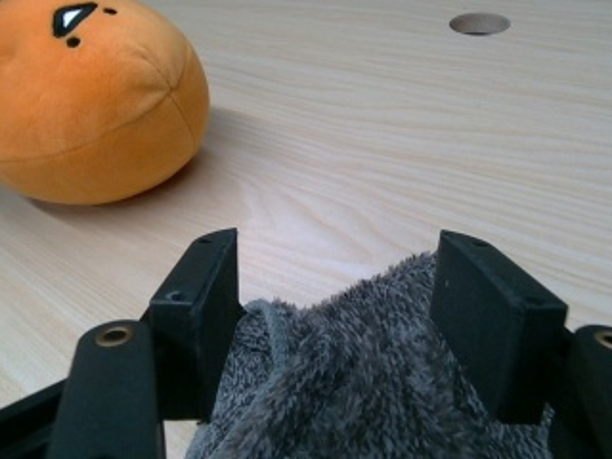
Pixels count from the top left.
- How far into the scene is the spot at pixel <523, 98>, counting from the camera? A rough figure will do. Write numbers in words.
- twenty-eight centimetres
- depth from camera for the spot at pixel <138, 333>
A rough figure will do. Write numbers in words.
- seven centimetres
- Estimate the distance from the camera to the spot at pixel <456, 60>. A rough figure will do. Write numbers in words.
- thirty-two centimetres
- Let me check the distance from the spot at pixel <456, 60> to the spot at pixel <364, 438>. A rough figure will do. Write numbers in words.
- thirty centimetres
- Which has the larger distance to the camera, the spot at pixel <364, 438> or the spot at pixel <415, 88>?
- the spot at pixel <415, 88>
